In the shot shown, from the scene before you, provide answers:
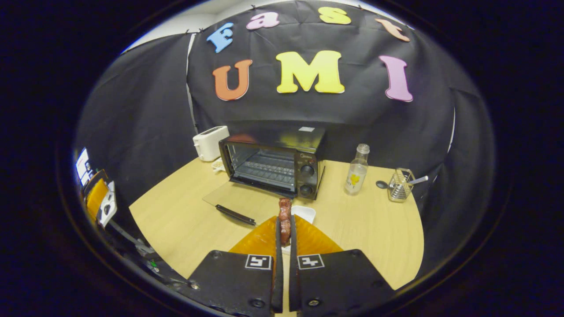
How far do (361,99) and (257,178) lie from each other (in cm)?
67.6

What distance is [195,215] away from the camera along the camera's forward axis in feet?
1.256

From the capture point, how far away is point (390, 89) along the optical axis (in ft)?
1.597

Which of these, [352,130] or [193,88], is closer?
[352,130]

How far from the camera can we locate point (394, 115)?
55.3 centimetres

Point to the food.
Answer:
[284,215]

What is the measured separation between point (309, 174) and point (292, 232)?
0.278 metres

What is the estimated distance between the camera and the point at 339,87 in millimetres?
605

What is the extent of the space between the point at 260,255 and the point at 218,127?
1.047m

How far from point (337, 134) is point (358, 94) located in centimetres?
28.8

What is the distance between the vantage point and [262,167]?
23.56 inches

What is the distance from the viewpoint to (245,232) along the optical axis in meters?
0.333

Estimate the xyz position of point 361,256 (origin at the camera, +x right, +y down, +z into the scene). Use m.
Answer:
(0.047, 0.064, 0.056)

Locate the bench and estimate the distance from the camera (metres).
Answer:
(370,229), 0.305 metres

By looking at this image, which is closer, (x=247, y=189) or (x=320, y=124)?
(x=247, y=189)

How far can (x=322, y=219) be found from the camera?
371 mm

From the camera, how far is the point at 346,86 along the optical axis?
58.6cm

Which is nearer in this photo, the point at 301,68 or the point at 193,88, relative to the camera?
the point at 301,68

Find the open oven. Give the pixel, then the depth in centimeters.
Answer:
(273, 165), 61.8 centimeters

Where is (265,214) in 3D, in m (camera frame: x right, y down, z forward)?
(-0.052, 0.180, 0.395)
